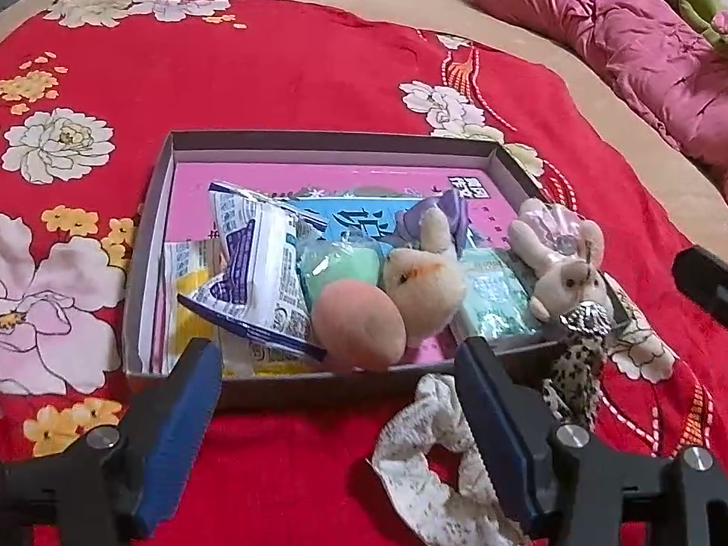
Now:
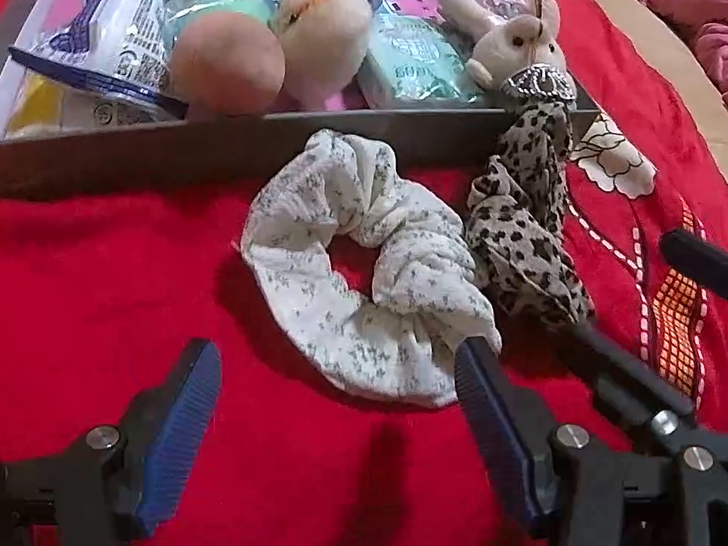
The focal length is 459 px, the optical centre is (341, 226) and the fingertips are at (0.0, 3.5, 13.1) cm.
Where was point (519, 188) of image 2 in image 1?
[564, 404]
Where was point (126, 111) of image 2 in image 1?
[277, 353]
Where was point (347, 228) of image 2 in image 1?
[441, 440]
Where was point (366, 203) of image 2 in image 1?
[456, 425]
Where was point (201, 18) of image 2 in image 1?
[339, 288]
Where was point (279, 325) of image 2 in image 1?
[398, 514]
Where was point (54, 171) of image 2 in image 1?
[223, 401]
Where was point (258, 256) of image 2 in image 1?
[384, 468]
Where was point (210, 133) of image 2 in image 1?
[346, 380]
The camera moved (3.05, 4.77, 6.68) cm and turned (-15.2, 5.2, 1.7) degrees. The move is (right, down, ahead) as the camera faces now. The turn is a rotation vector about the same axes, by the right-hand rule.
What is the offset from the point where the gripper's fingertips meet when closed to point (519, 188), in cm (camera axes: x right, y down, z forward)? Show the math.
Same point in image 1: (564, 404)
Lens distortion: too large to triangulate
Estimated depth: about 17.3 cm
Right of the camera: about 7.1 cm
Down from the camera: about -1.5 cm
From the fingertips = (right, down, depth) - fingertips = (7.1, -1.5, 17.3) - (0.0, 3.5, 13.1) = (7.1, -5.0, 4.2) cm
Between the fingers? no
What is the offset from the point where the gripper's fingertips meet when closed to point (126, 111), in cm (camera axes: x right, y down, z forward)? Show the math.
Same point in image 1: (277, 353)
Lens distortion: too large to triangulate
Estimated depth: about 15.8 cm
Right of the camera: about -8.2 cm
Down from the camera: about -4.4 cm
From the fingertips = (right, down, depth) - fingertips = (-8.2, -4.4, 15.8) - (0.0, 3.5, 13.1) = (-8.2, -7.9, 2.7) cm
Between the fingers? no
